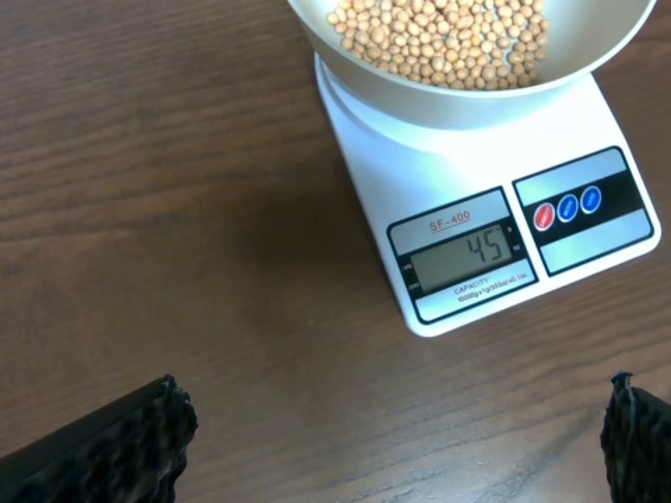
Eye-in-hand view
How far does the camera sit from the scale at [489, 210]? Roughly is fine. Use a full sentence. Measured from the camera, the scale at [489, 210] is 24 centimetres away.
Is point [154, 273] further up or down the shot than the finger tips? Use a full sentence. In the shot, point [154, 273] appears further up.
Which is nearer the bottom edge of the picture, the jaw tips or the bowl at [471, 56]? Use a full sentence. The jaw tips are closer to the bottom edge than the bowl at [471, 56].
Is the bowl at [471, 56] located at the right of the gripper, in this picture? yep
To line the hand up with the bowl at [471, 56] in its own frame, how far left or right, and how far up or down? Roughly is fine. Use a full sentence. To center the bowl at [471, 56] on the tool axis, the gripper moves 4 centimetres to the right and 6 centimetres up.
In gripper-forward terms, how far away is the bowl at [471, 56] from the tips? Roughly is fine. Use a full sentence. The approach depth from the fingertips to the bowl at [471, 56] is about 19 centimetres.
